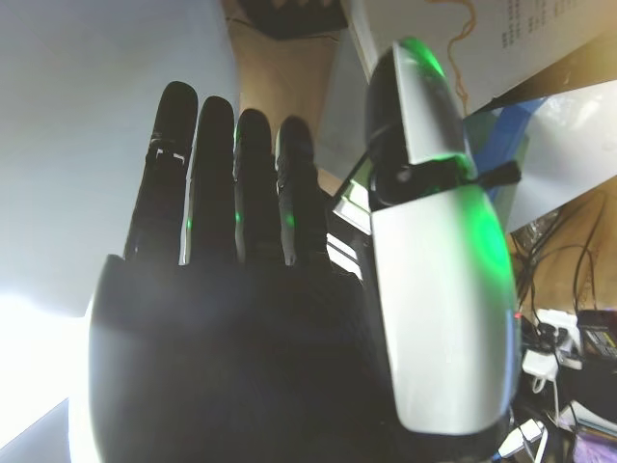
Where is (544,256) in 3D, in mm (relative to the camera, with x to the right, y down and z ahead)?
(614, 15, 780)

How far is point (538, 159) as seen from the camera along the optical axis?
0.40m

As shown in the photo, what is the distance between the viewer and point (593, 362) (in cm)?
66.6

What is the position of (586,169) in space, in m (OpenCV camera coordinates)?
(0.352, -0.103, 0.371)

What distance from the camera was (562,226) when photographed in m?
0.77

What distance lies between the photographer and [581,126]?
33.6cm

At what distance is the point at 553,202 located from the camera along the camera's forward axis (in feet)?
1.43

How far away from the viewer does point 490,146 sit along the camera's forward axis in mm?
331

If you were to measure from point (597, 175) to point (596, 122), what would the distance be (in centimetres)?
7.7

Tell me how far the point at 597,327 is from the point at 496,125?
1.639ft

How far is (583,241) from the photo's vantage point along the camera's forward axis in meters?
0.68

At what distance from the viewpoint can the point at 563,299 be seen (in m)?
0.66

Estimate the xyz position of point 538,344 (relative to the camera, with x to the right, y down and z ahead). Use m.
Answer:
(0.554, 0.229, 0.718)

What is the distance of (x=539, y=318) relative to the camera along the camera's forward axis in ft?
2.25
